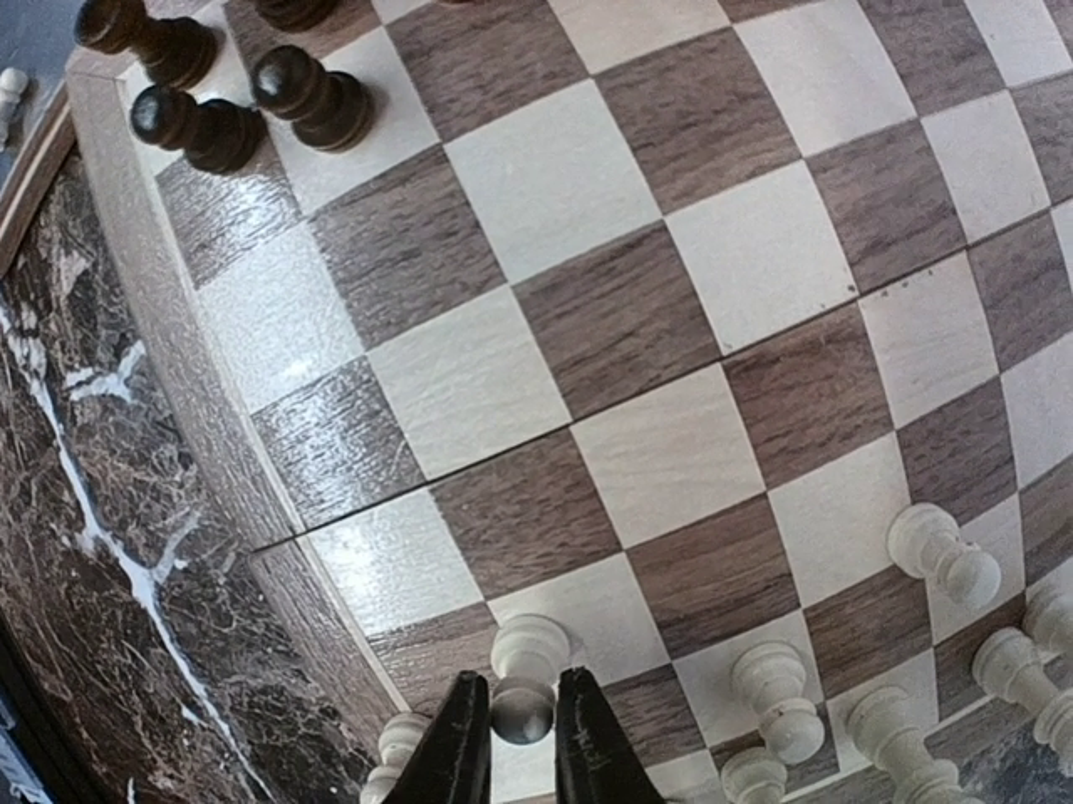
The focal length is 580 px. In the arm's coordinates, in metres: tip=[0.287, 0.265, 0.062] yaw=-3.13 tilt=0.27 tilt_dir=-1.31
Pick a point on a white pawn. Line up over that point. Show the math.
White pawn: at (926, 545)
Where the gripper would land: (528, 643)
Error right in the picture ≈ 0.080 m
Error up in the picture ≈ 0.023 m
Picture right, in the arm's axes = (cos(yaw), sin(yaw)) = (cos(-3.13), sin(-3.13)) = (-1.000, -0.012)
Picture up, in the arm's axes = (-sin(yaw), cos(yaw)) = (0.012, -1.000)
Move = error right × picture right + error up × picture up = 0.080 × (-1.000, -0.012) + 0.023 × (0.012, -1.000) = (-0.080, -0.024) m
Goal = tip + move = (0.287, 0.265) + (-0.080, -0.024) = (0.207, 0.241) m
Length of the move = √((-0.080)² + (-0.024)²) = 0.084 m
Lined up to begin with (within 0.02 m)? 0.084 ≥ 0.02, so no
